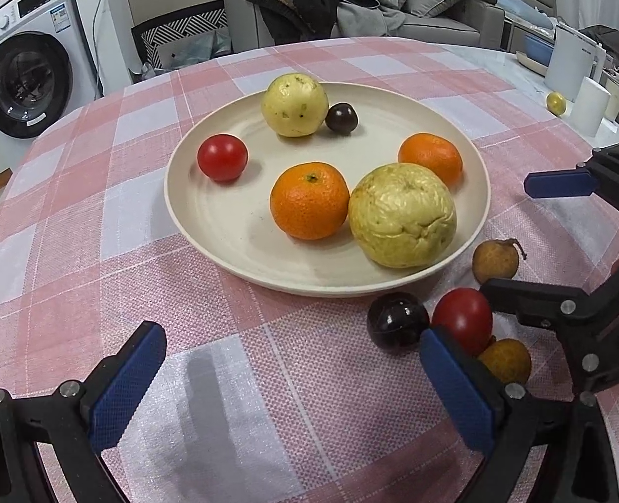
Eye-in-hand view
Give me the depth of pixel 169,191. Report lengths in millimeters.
149 mm
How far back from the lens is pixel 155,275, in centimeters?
15.0 cm
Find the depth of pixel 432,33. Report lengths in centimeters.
101.0 cm
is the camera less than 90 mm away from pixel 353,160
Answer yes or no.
no
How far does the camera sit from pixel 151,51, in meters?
1.227 m
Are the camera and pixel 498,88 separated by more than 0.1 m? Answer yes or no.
yes
